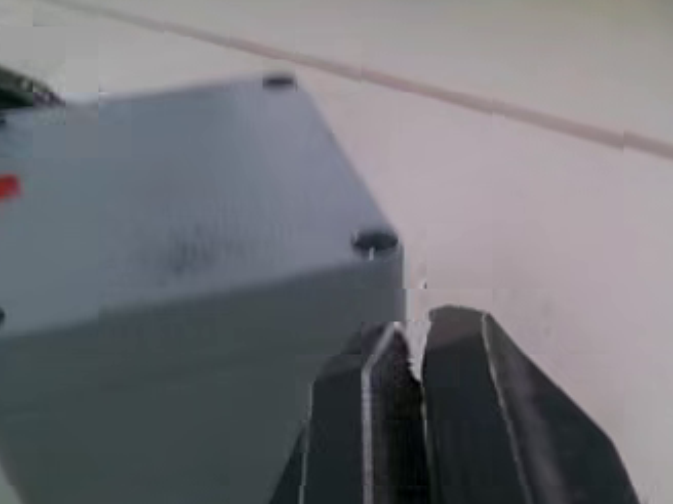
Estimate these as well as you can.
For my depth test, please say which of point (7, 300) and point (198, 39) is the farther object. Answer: point (198, 39)
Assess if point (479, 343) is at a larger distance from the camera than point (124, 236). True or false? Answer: false
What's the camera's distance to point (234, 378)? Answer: ~13.2 cm
